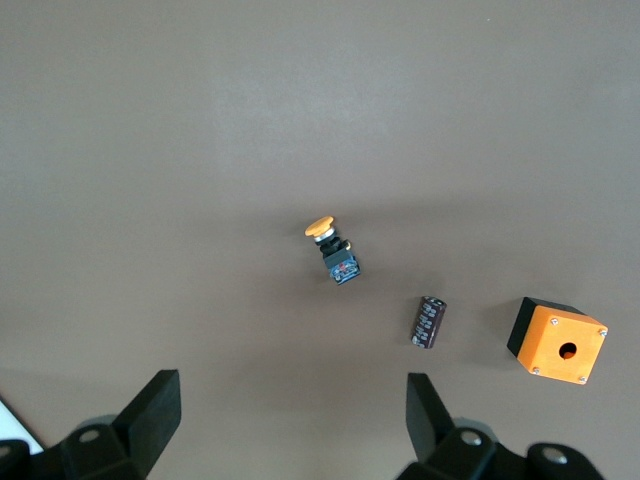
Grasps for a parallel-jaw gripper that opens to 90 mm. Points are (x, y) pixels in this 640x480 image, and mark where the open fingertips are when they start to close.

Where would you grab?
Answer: [[409, 315], [443, 324]]

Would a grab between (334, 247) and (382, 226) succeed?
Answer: No

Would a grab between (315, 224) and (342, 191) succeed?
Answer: No

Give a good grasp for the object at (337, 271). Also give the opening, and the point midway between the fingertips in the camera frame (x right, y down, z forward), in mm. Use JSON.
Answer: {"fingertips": [[315, 258], [355, 235]], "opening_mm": 58, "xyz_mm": [16, 7, 490]}

